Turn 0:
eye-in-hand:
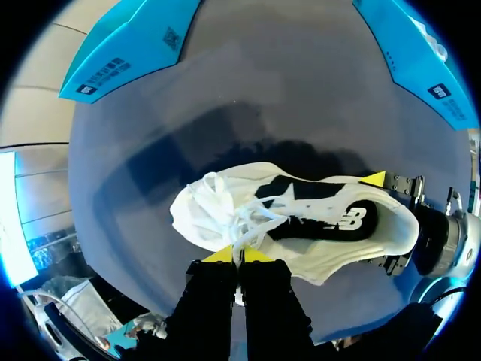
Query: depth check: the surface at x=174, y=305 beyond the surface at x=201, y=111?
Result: yes
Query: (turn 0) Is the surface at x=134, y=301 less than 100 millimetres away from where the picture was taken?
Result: no
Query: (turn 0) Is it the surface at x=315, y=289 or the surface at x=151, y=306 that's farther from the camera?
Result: the surface at x=151, y=306
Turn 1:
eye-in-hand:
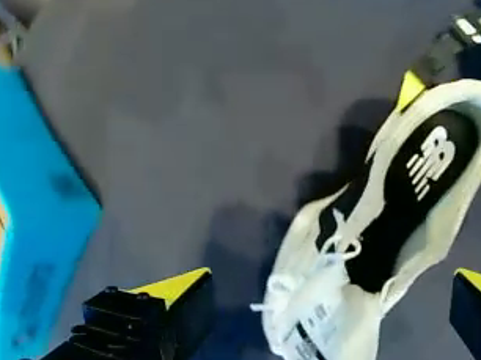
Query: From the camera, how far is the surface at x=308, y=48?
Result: 303 millimetres
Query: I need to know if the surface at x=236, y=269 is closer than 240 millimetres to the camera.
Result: no
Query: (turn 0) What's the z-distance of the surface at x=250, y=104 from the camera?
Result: 202 millimetres
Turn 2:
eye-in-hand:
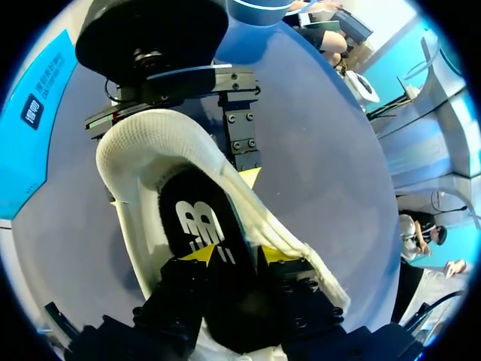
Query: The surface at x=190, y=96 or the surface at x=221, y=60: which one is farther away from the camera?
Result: the surface at x=221, y=60
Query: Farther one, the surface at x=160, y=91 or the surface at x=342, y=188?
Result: the surface at x=342, y=188
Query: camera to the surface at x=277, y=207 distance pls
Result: 170 millimetres
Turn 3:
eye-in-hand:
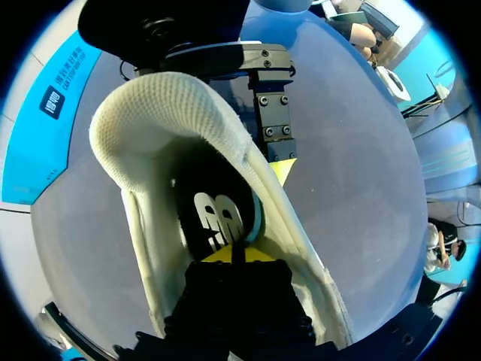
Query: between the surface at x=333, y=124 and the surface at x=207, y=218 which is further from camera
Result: the surface at x=333, y=124
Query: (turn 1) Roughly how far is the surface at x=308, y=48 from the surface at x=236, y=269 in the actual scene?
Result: 236 millimetres
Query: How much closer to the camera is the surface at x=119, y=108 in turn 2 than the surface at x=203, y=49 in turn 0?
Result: 125 millimetres
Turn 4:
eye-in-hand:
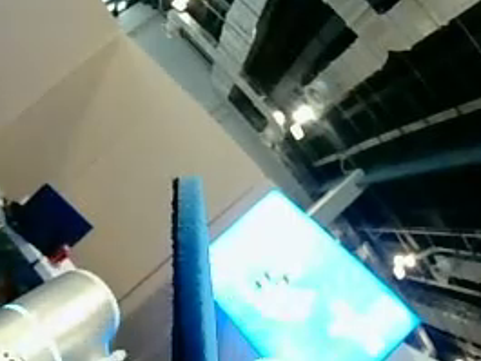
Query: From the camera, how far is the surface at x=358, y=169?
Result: 8038 millimetres
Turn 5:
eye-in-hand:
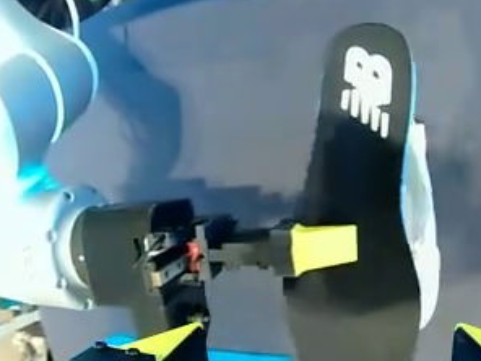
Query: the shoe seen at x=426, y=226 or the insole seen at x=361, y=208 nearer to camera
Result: the insole
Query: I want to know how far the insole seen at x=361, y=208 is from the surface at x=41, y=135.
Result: 269 millimetres
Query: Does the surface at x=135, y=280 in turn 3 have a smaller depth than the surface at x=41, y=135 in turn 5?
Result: yes
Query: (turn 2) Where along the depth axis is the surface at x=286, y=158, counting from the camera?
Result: 184 millimetres
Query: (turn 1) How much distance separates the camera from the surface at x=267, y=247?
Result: 327 millimetres
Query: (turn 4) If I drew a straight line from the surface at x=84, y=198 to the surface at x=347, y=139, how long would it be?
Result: 6427 millimetres
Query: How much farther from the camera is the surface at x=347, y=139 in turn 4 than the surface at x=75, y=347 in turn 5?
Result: 7025 millimetres
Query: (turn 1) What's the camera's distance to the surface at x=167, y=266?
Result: 366 millimetres
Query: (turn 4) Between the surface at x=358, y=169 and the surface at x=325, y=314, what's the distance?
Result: 6842 millimetres
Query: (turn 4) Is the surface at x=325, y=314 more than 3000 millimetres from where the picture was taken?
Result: no
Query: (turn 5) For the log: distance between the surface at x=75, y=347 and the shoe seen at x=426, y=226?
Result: 794 millimetres
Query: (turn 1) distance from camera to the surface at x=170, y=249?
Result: 363 millimetres
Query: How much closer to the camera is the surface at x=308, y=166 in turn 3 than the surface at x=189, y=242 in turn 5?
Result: 52 millimetres
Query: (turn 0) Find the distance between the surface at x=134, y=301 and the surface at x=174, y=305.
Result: 225 millimetres
